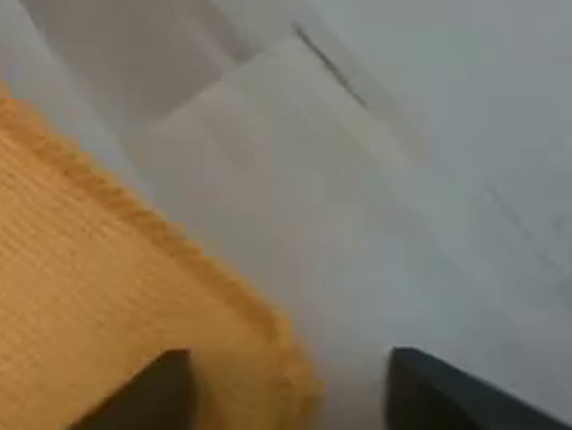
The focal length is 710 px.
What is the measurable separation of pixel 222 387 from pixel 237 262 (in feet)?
0.064

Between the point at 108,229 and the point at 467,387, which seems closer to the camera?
the point at 467,387

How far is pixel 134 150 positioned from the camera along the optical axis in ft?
0.385

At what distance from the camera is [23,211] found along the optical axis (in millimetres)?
115

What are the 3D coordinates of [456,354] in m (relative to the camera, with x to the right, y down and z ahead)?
(0.025, 0.021, 0.106)

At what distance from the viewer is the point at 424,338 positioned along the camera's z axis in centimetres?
10.7

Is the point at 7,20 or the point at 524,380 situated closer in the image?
the point at 524,380

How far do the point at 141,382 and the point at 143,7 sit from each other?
6.9 centimetres

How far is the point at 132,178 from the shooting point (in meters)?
0.116

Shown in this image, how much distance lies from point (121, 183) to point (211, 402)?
3.8cm

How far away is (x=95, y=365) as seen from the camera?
107mm

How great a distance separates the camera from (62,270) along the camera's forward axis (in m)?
0.112

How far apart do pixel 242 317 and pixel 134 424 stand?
0.036 metres

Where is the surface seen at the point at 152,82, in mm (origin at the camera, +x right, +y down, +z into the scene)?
(-23, -22, 121)

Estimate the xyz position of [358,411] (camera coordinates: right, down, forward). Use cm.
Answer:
(1.0, 2.9, 10.4)

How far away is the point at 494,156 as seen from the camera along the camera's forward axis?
0.115 meters

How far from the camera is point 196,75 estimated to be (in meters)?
0.121

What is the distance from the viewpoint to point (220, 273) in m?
0.110

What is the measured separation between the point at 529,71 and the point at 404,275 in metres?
0.039
